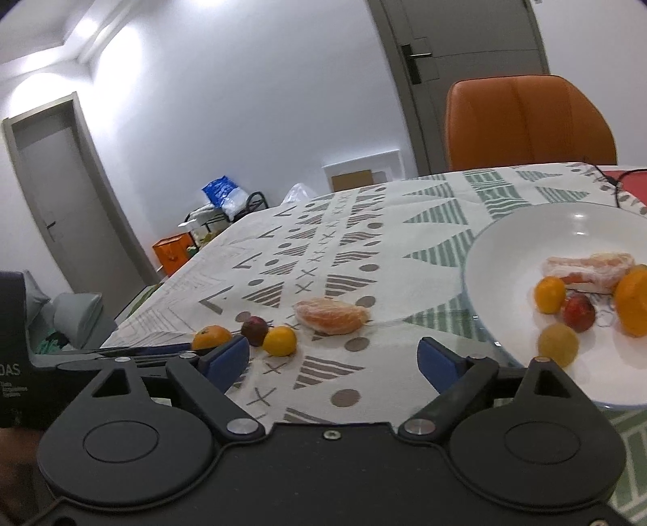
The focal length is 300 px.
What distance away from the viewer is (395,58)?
1281 millimetres

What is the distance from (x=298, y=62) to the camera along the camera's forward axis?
1.413 m

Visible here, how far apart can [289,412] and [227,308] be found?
0.164m

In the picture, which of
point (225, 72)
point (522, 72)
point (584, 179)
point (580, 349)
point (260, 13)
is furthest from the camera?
point (225, 72)

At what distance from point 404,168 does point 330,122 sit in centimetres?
49.4

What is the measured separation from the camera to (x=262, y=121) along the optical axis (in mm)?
1672

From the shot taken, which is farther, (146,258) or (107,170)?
(146,258)

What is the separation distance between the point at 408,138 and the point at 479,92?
0.989 m

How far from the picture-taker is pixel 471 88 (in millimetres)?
577

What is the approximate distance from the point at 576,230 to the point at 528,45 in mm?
1608

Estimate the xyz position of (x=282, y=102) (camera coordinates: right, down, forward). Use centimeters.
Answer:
(-29.9, -97.0, 157.7)

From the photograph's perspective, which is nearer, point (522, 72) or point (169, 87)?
point (522, 72)

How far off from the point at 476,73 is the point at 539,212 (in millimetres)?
1485

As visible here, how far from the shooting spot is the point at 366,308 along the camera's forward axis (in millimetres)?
244

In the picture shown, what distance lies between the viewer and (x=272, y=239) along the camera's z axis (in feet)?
1.438

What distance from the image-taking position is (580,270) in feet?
0.537

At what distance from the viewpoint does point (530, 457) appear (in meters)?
0.040

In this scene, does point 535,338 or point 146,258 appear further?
point 146,258

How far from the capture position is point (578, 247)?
0.631 ft

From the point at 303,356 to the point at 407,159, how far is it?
1.581 metres

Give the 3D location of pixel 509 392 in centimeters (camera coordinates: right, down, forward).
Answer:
(5.4, 3.8, 7.5)

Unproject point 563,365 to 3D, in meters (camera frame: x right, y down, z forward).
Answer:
(0.128, 0.054, 0.124)

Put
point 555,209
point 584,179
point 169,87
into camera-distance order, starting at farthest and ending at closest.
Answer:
1. point 169,87
2. point 584,179
3. point 555,209
